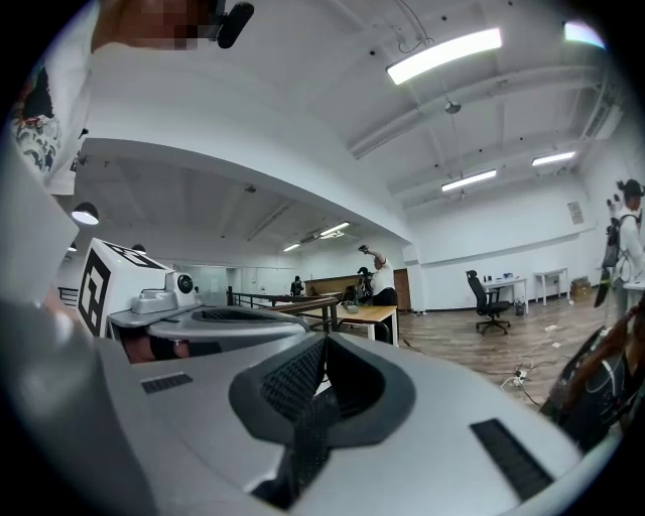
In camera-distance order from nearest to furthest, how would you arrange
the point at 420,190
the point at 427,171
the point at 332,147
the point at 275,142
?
the point at 275,142, the point at 332,147, the point at 427,171, the point at 420,190

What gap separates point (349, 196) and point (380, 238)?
375.2 centimetres

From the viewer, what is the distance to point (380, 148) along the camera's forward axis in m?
2.575

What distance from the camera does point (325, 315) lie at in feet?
5.748

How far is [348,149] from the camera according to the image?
2.485 metres

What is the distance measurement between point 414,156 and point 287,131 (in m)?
2.803

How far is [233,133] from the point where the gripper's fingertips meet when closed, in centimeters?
166.8

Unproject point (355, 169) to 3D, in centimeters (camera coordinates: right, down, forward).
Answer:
(55.8, -157.7, 249.3)

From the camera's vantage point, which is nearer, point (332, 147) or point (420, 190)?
point (332, 147)

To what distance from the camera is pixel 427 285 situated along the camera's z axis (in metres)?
4.226

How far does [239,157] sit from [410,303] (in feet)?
18.456

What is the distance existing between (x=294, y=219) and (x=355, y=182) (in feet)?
10.801

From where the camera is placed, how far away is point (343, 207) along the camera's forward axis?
2002mm

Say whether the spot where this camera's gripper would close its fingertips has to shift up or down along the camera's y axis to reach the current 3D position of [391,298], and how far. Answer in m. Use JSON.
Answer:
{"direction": "down", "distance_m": 0.631}

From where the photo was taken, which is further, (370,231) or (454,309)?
(370,231)

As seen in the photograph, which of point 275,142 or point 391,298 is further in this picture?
point 391,298

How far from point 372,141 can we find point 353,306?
289.3cm

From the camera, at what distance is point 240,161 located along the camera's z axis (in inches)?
41.54

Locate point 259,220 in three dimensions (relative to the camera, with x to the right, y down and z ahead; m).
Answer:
(-2.417, -1.373, 5.321)

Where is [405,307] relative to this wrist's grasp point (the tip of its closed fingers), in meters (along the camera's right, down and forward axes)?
(2.803, 1.701, 4.609)

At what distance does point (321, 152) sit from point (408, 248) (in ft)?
13.081

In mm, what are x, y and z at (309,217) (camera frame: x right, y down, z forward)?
(-504, -1392, 5179)

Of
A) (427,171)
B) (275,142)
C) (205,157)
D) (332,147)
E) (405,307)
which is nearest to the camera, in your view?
(205,157)

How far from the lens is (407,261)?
4524mm

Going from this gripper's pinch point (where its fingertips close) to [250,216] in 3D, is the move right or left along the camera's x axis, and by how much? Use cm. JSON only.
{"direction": "left", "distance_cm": 259.6}

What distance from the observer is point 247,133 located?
110.6 cm

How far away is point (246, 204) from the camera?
13.769 ft
